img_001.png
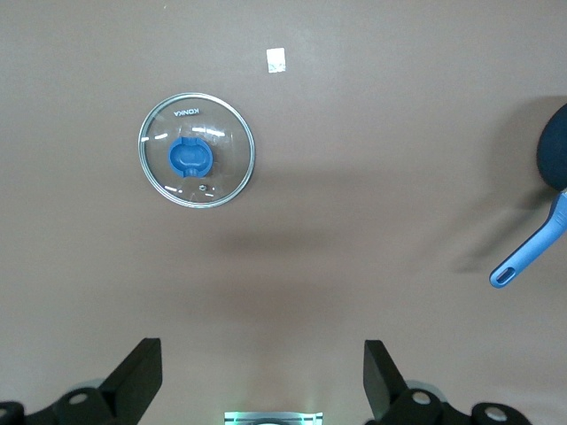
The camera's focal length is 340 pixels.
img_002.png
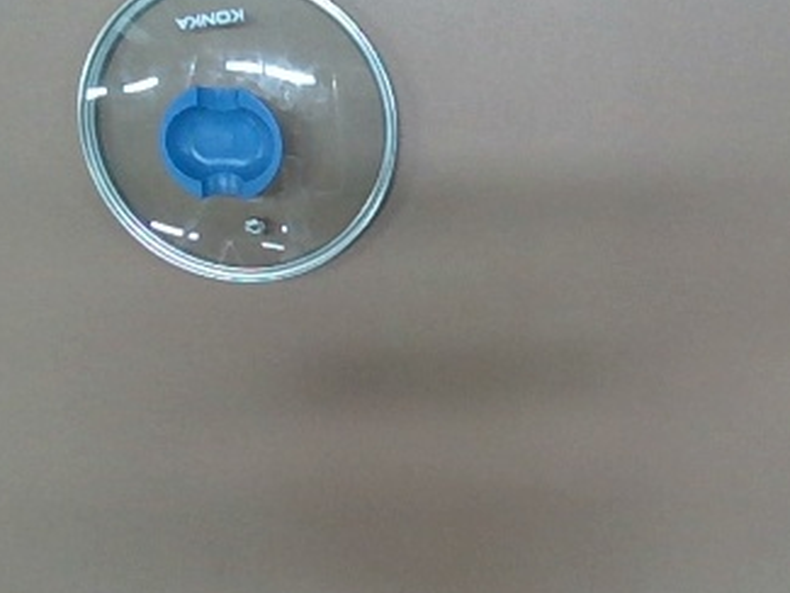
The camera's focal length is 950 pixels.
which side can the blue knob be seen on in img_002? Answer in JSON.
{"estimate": "left"}
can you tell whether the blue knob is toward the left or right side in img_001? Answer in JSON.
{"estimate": "left"}
